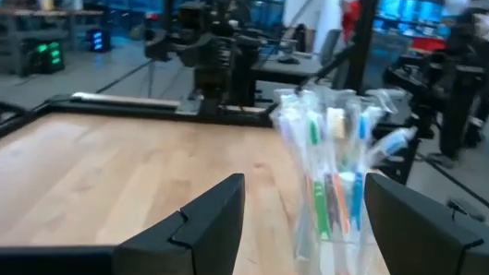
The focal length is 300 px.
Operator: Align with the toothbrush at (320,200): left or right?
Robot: Right.
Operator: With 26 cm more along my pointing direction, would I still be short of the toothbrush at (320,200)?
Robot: no
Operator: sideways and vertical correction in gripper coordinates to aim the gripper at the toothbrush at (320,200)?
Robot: 3.3 cm right and 10.9 cm down.
